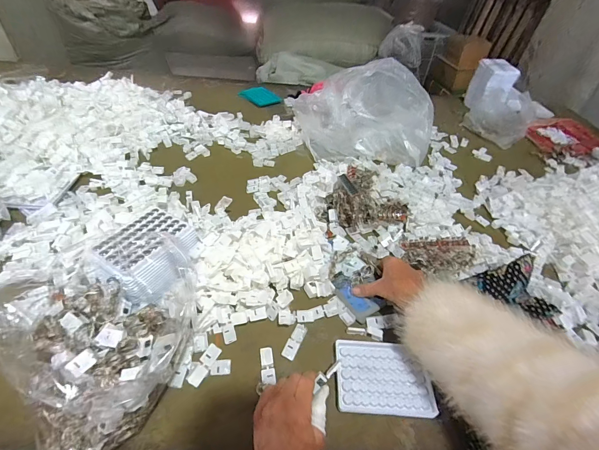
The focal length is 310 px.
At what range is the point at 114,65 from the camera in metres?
2.013

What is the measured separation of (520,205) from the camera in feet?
2.383

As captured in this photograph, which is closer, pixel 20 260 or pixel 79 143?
pixel 20 260

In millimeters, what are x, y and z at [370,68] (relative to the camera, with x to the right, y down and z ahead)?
(212, -470, 935)

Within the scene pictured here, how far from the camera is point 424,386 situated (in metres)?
0.427

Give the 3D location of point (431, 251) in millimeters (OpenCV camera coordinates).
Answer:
(248, 51, 587)

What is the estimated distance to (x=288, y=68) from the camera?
2.079 metres

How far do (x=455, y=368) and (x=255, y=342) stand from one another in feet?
0.867

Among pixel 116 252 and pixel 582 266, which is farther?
pixel 582 266

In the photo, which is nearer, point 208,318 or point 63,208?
point 208,318

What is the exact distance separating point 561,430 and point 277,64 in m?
2.255

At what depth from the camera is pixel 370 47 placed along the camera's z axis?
2.382m

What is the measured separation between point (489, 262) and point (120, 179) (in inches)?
31.55

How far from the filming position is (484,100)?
1089 mm

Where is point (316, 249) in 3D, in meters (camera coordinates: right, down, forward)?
(0.030, 0.043, 0.560)

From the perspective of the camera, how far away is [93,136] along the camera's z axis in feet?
2.566

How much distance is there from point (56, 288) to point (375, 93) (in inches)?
35.83

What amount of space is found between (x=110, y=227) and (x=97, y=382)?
11.85 inches

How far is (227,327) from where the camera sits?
47.1 centimetres

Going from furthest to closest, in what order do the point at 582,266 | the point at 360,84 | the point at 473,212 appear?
the point at 360,84 > the point at 473,212 > the point at 582,266

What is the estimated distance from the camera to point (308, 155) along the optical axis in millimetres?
868

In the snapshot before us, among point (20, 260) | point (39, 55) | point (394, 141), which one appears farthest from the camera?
point (39, 55)

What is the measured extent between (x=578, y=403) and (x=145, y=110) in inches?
41.35
